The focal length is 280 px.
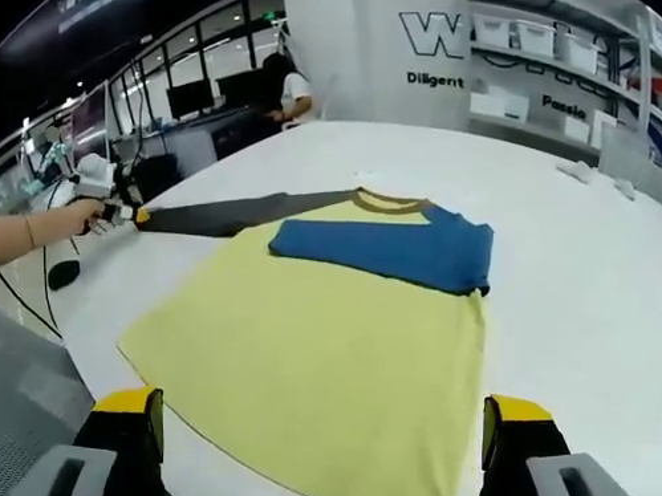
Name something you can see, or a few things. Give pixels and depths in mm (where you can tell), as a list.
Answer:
- white table (621, 322)
- yellow T-shirt (316, 362): 231 mm

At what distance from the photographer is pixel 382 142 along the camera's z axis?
79.0cm

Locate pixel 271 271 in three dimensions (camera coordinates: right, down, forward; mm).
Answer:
(-73, 28, 338)

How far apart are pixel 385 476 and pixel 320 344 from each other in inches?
5.25

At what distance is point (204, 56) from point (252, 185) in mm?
4255

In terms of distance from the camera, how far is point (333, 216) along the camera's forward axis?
0.43 meters

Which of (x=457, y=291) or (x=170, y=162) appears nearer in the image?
(x=457, y=291)

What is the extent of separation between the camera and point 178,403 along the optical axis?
19.7 cm

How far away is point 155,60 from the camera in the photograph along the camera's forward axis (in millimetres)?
3505

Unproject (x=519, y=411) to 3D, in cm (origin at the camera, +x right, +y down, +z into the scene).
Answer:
(6.9, 5.7, 7.1)

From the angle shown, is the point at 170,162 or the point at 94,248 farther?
the point at 170,162

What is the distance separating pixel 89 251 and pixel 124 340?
0.37m

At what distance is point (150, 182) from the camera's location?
2.20 m

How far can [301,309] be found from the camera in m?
0.28

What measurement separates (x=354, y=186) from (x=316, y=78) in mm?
2253

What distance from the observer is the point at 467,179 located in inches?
21.28

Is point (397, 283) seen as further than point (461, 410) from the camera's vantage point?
Yes

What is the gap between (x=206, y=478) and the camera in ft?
0.47
